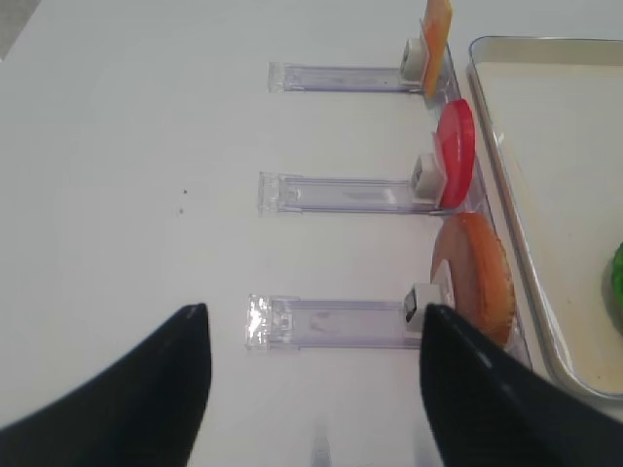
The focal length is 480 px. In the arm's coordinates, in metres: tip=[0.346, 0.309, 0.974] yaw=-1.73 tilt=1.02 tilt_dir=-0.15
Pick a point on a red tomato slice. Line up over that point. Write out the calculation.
Red tomato slice: pixel (457, 155)
Going straight down, the gripper lands at: (318, 454)
Offset right in the picture ≈ 0.092 m
Offset up in the picture ≈ 0.164 m
Picture right, in the arm's axes = (cos(yaw), sin(yaw)) = (cos(-1.73), sin(-1.73)) = (-0.159, -0.987)
Picture up, in the arm's axes = (-sin(yaw), cos(yaw)) = (0.987, -0.159)
Move = offset right × picture right + offset up × picture up = 0.092 × (-0.159, -0.987) + 0.164 × (0.987, -0.159) = (0.147, -0.117) m
New position = tip + move = (0.346, 0.309) + (0.147, -0.117) = (0.493, 0.192) m
Length of the move = √(0.147² + (-0.117)²) = 0.188 m
Lined up already (within 0.02 m)? 0.188 ≥ 0.02, so no
